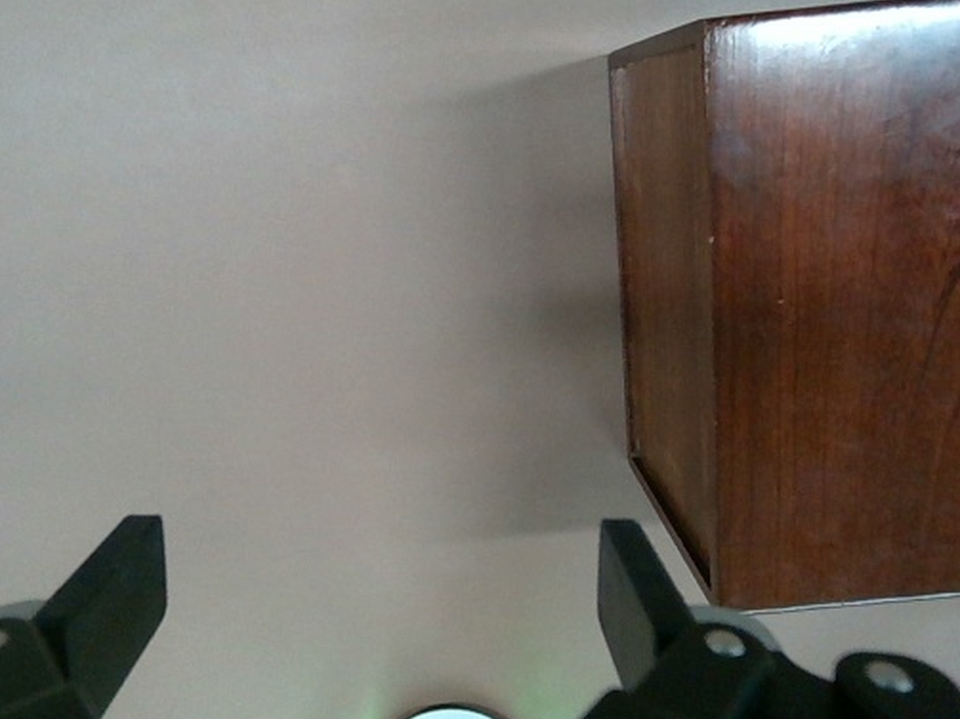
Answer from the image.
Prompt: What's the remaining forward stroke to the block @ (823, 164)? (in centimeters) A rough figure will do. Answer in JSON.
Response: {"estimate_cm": 23}

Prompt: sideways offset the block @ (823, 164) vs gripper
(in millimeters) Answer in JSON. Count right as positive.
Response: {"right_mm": 217}

